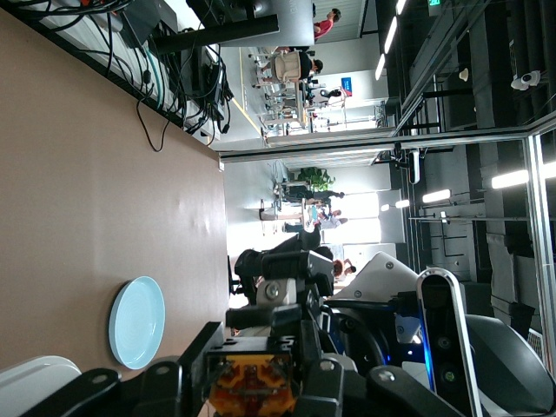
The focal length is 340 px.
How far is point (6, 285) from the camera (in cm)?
43.6
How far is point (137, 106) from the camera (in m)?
0.79
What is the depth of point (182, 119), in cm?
101.5
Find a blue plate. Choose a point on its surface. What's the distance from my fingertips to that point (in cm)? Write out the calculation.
Where the fingertips would meet: pixel (259, 339), depth: about 16.4 cm
Blue plate: pixel (135, 327), depth: about 70.1 cm
Forward = object depth - fingertip depth = 70.1 - 16.4 = 53.7 cm
Right of the fingertips: about -29.3 cm
Down from the fingertips: about 18.0 cm
Total distance = sqrt(forward^2 + right^2 + down^2) = sqrt(53.7^2 + (-29.3)^2 + 18.0^2) = 63.8 cm
